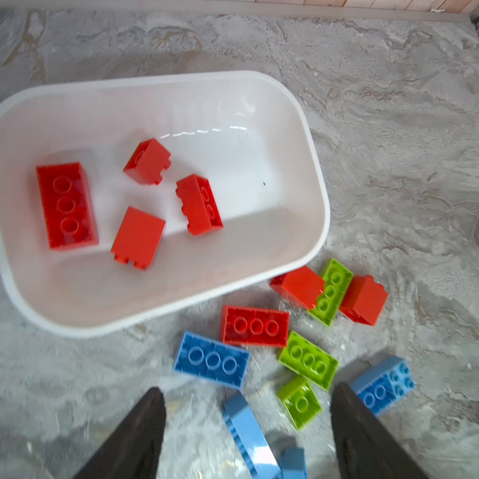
Query: Which way, right or left, would the lime green lego at x=301, y=356 travel in the picture if someone kicked it straight at the blue brick at x=384, y=383? Answer in JSON.
Result: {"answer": "right"}
Query: After turning this image a quarter turn clockwise, is the red lego at x=64, y=190 below or above the blue lego at x=211, y=360? Answer in JSON.
Result: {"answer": "above"}
Query: Would it be a mistake to describe the lime green lego at x=301, y=356 as being to the right of the blue brick at x=384, y=383 in this photo? Answer in JSON.
Result: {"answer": "yes"}
Query: If the image's left-right axis were kept as is, which side of the blue lego at x=211, y=360 would the red lego at x=64, y=190 be on: left or right? Answer in JSON.
Result: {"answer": "left"}
